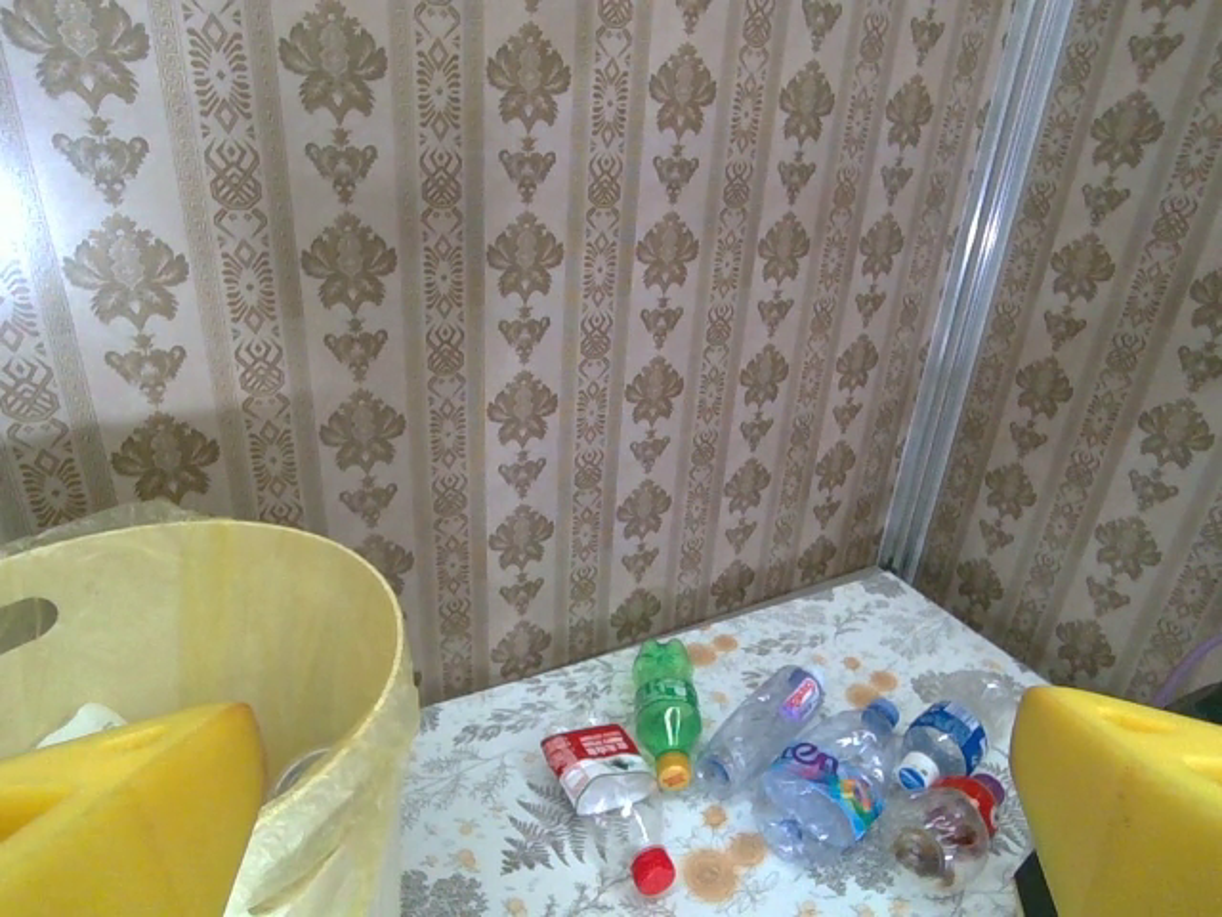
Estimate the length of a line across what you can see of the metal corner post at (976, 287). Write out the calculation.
Real size: about 5.6 cm
Opposite edges: (946, 280), (994, 292)
Apparent size = sqrt((994 - 946)^2 + (292 - 280)^2) = 49 px
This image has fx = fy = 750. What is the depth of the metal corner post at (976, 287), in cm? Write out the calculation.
Distance from the camera = focal length * real size / apparent size = 750 * 5.6 / 49 = 85.7 cm
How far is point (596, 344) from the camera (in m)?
0.686
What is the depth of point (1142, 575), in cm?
78.3
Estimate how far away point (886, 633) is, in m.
0.886
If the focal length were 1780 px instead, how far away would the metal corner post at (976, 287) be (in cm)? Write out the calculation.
Distance from the camera = focal length * real size / apparent size = 1780 * 5.6 / 49 = 203.4 cm
